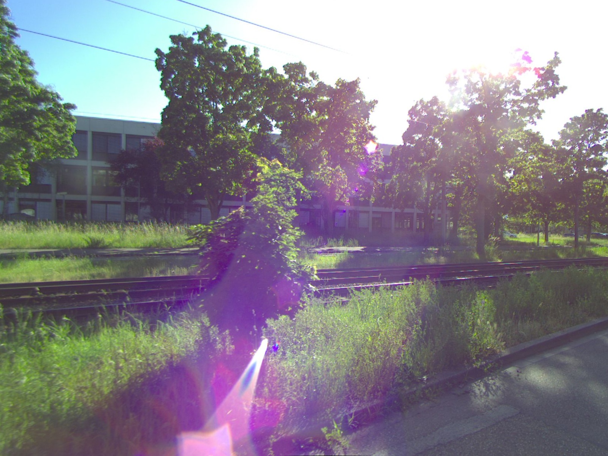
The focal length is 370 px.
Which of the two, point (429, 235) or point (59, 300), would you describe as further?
point (429, 235)

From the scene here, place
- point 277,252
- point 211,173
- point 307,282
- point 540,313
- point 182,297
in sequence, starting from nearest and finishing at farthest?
1. point 277,252
2. point 307,282
3. point 540,313
4. point 182,297
5. point 211,173

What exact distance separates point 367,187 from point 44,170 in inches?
1525

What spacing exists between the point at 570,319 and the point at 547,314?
0.36 m

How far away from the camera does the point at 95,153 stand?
46860 millimetres

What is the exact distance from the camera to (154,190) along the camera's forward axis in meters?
41.2

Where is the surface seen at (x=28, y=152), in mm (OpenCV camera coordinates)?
(-17844, -4691, 25741)

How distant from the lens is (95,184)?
4684 centimetres

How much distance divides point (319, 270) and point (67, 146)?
753 inches

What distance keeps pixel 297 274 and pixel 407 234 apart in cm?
3866

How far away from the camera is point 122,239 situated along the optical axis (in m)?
23.3

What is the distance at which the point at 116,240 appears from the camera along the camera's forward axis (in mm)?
24504

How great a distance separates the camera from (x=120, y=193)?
155ft

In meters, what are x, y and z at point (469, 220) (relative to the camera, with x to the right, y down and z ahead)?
(24.39, -1.04, 53.57)

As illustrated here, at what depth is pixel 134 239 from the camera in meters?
24.5

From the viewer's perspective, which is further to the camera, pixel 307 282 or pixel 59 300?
pixel 59 300

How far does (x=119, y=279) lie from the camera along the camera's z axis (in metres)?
10.4

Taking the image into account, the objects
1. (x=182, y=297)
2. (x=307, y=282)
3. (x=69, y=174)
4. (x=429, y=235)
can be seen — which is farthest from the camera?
(x=69, y=174)

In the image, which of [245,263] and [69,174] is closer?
[245,263]

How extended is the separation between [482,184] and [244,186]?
1788cm

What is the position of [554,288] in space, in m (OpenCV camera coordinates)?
(4.77, 1.12, 6.77)

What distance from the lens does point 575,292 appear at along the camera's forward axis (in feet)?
23.3

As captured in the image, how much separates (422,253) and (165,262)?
12.0 m
